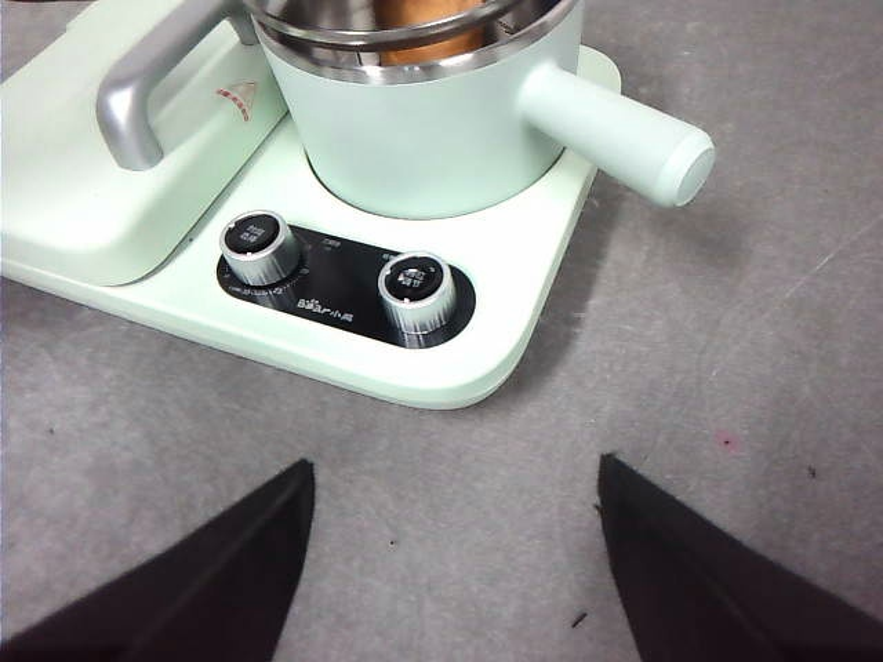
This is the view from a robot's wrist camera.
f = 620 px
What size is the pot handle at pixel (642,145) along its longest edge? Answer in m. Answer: 0.087 metres
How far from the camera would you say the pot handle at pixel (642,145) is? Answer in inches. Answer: 9.6 inches
